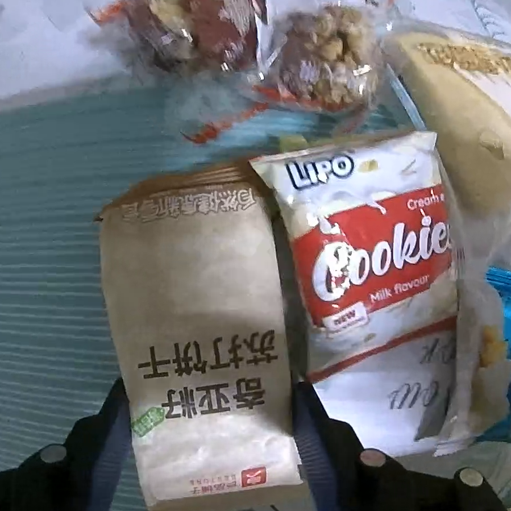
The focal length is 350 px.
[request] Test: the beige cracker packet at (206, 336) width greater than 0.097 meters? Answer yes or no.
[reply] no
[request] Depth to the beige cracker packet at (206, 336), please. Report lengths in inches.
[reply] About 3.8 inches.
